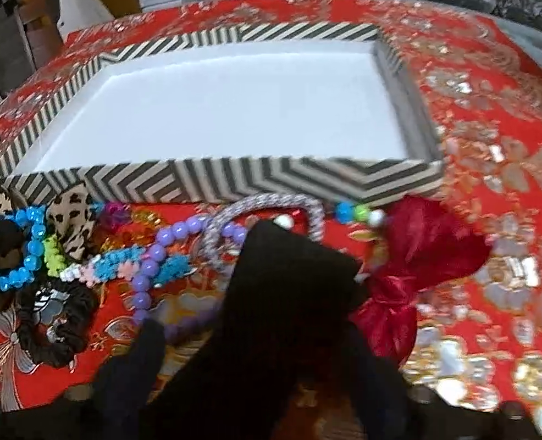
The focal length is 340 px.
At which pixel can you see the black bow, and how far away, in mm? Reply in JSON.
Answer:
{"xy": [261, 358], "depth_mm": 110}

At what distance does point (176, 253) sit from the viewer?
17.6 centimetres

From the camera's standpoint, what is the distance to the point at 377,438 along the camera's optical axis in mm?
65

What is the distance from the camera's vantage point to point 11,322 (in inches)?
6.31

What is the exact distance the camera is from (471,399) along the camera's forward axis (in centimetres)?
11.4

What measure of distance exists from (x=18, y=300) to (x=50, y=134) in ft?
0.632

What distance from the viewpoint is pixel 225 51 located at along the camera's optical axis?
337 millimetres

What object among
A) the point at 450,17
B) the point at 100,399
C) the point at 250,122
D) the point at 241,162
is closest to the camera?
the point at 100,399

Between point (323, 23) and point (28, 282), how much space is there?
1.124ft

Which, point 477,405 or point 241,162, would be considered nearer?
point 477,405

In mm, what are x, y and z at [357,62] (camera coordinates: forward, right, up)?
(307, 89, 159)

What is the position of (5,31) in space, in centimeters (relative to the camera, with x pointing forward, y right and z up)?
(212.4, -252.7, 192.1)

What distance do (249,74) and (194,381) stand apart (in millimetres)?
281

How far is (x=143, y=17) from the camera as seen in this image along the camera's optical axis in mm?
558

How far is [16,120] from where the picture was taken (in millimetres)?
364

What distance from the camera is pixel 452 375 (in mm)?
123

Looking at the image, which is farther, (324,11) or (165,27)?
(165,27)

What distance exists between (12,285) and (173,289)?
0.344 ft
